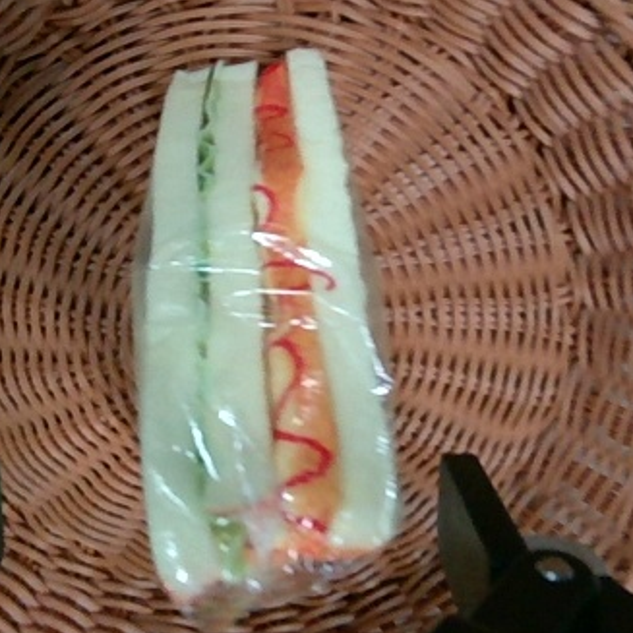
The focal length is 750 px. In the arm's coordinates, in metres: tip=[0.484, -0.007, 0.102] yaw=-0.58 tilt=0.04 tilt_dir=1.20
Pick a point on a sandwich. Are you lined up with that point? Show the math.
Sandwich: at (266, 328)
Where the gripper would land: (261, 459)
Error right in the image: about 0.001 m
Error up in the image: about 0.028 m
Image right, in the arm's axes = (cos(yaw), sin(yaw)) = (cos(-0.58), sin(-0.58)) = (0.836, -0.548)
Image up, in the arm's axes = (-sin(yaw), cos(yaw)) = (0.548, 0.836)
Move = error right * image right + error up * image up = 0.001 * (0.836, -0.548) + 0.028 * (0.548, 0.836) = (0.016, 0.023) m
Target = tip + move = (0.484, -0.007) + (0.016, 0.023) = (0.500, 0.016) m
Distance to move = sqrt(0.016^2 + 0.023^2) = 0.028 m
Lined up (within 0.02 m)? 0.028 >= 0.02, so no
